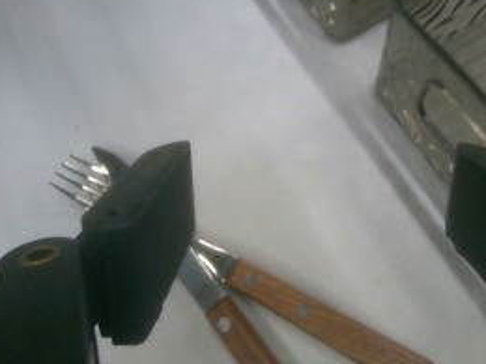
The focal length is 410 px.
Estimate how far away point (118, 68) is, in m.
0.25
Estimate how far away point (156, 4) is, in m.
0.26
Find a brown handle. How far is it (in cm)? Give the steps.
Location: (357, 340)
Endpoints: (319, 338), (334, 310)
Size in the image = sqrt((334 - 319)^2 + (338 - 310)^2) = 32 px
True size: about 1.4 cm
Depth = focal length * true size / size in the image = 410 * 1.4 / 32 = 17.9 cm
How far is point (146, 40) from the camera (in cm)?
25.4
